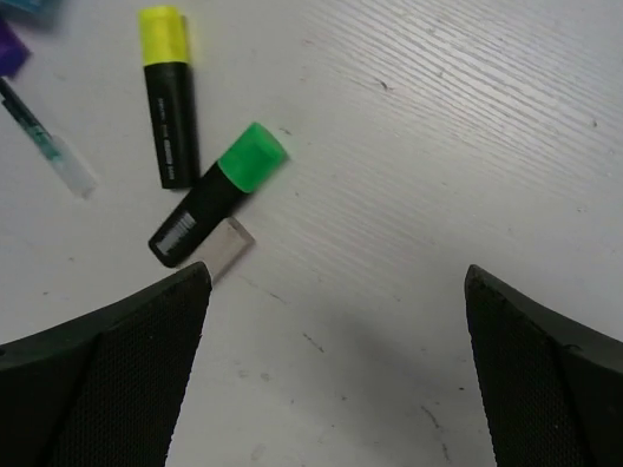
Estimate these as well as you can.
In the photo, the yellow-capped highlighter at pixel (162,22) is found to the left of the gripper.
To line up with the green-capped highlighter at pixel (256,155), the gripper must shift left.
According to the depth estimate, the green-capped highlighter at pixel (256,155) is 258 mm from the camera.
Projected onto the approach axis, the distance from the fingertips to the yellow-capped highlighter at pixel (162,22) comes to 174 mm.
